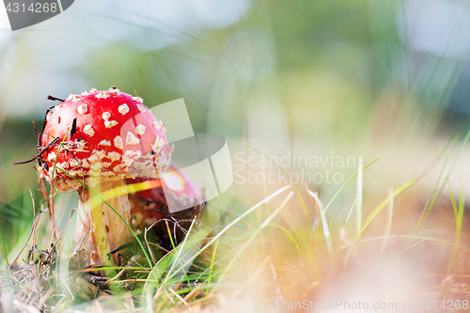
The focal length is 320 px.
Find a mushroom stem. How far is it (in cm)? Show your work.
Pixel: (102, 224)
Endpoints: (97, 265), (108, 181)
Size in pixels = √((108 − 97)² + (265 − 181)²) = 85 px
Actual size ≈ 4.1 cm
Distance from the camera = focal length × actual size / size in pixels = 320 × 4.1 / 85 = 15.4 cm
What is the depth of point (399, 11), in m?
0.188
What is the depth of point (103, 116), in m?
0.141
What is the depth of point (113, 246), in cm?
15.5
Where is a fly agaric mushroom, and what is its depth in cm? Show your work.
Pixel: (101, 161)
Endpoints: (98, 264), (103, 91)
Size in pixels = √((103 − 98)² + (264 − 91)²) = 173 px
Actual size ≈ 7.9 cm
Distance from the camera = focal length × actual size / size in pixels = 320 × 7.9 / 173 = 14.6 cm
